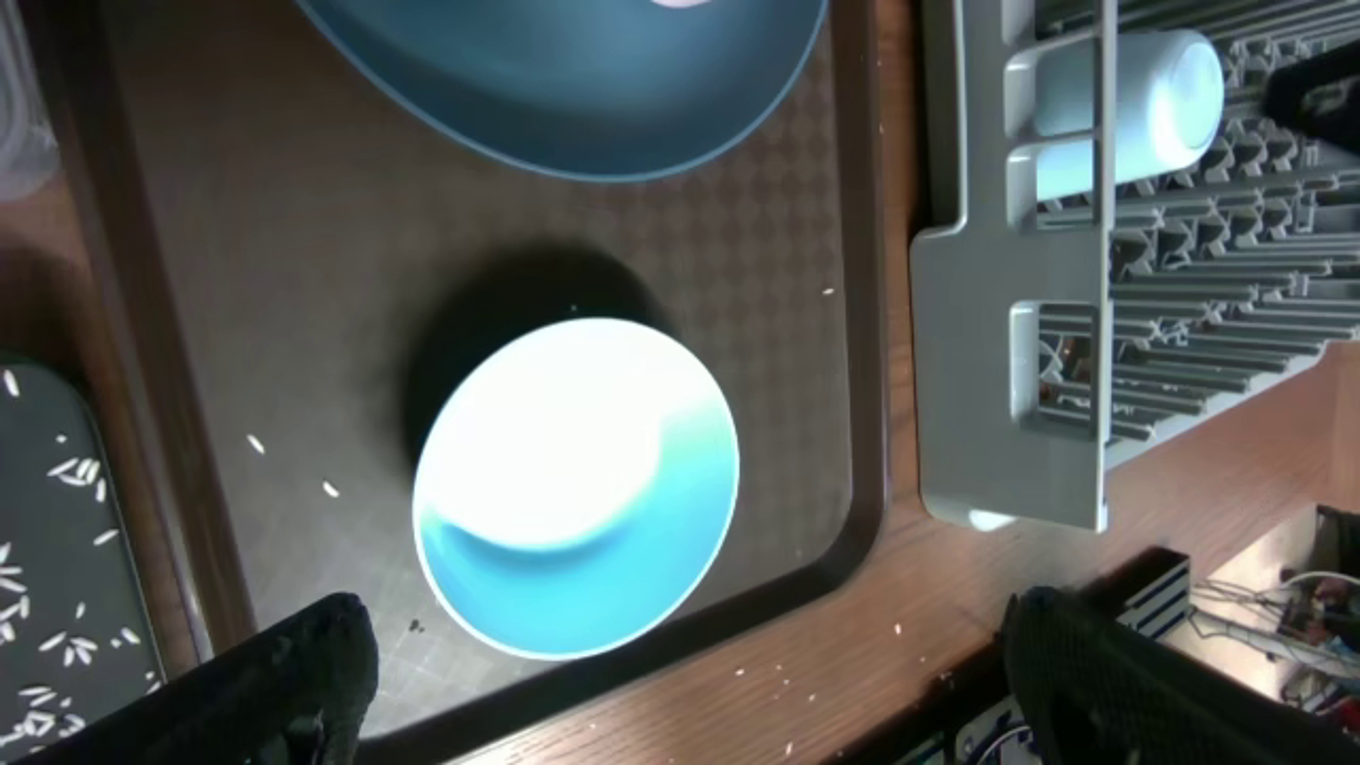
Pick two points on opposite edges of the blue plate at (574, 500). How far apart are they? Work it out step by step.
Real size ≈ 12.0 cm
Edges: (507, 651), (643, 326)
Size in the image = √((643 - 507)² + (651 - 326)²) = 352 px
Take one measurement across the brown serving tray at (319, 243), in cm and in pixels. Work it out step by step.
Real size ≈ 30.1 cm
Edges: (130, 382), (882, 365)
Size in the image = √((882 - 130)² + (382 - 365)²) = 752 px
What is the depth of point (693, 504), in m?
0.277
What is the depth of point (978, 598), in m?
0.448
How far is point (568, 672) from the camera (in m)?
0.293
